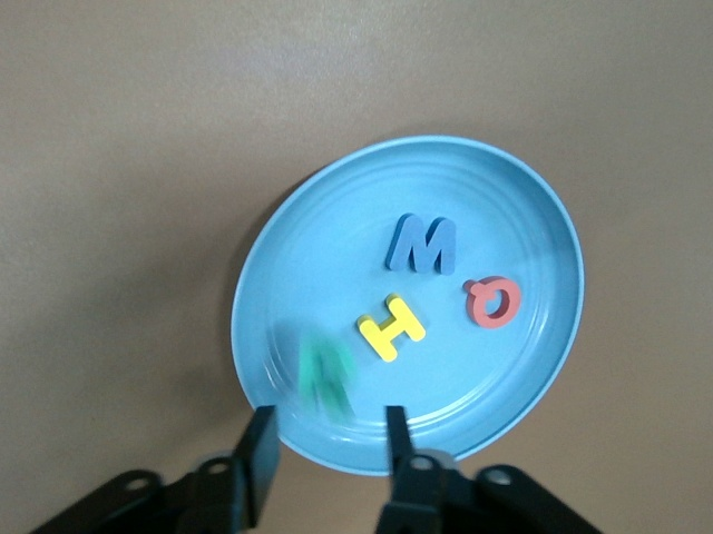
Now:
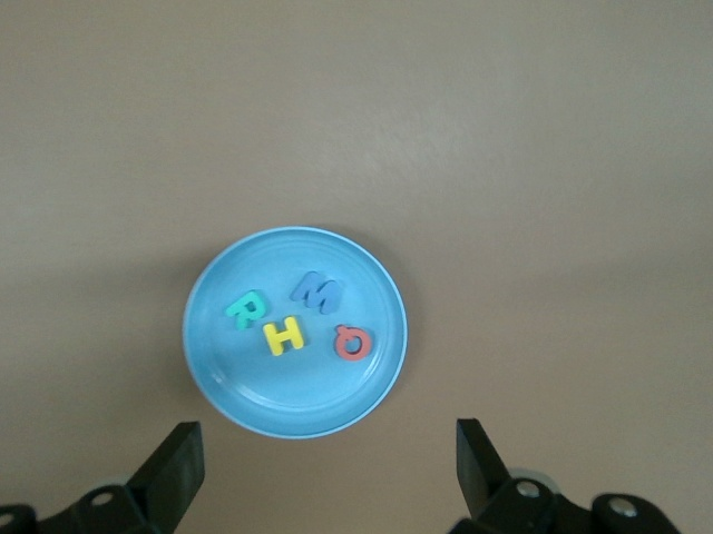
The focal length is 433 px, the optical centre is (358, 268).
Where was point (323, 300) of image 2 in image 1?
[439, 255]
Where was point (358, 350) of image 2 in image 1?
[505, 309]
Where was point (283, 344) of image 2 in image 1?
[395, 341]
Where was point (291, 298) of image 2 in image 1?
[387, 268]
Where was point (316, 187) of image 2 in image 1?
[374, 64]
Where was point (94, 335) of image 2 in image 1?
[96, 432]
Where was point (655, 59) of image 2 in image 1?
out of view
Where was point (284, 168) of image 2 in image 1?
[307, 45]
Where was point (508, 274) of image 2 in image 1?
[696, 116]
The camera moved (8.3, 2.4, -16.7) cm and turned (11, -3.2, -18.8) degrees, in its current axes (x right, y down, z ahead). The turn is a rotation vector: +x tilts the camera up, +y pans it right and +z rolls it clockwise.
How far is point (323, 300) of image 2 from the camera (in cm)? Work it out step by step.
Same point in image 1: (439, 255)
Lens distortion: small
Corrected for the turn = (439, 255) rotated by (-11, 3.2, 18.8) degrees = (452, 370)
Shift in x = 452 - 323 = 129 px
Pixels from centre = 452 - 358 = 94 px
Depth = (focal length · move right - pixels from centre · move ahead) / shift = (433 · 8.3 - 94 · (-16.7)) / 129 = (3593.9 - (-1569.8)) / 129 = 5163.7 / 129 = 40.0 cm
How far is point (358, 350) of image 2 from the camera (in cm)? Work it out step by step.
Same point in image 1: (505, 309)
Lens distortion: small
Corrected for the turn = (505, 309) rotated by (-11, 3.2, 18.8) degrees = (503, 449)
Shift in x = 503 - 358 = 145 px
Pixels from centre = 503 - 358 = 145 px
Depth = (focal length · move right - pixels from centre · move ahead) / shift = (433 · 8.3 - 145 · (-16.7)) / 145 = (3593.9 - (-2421.5)) / 145 = 6015.4 / 145 = 41.5 cm
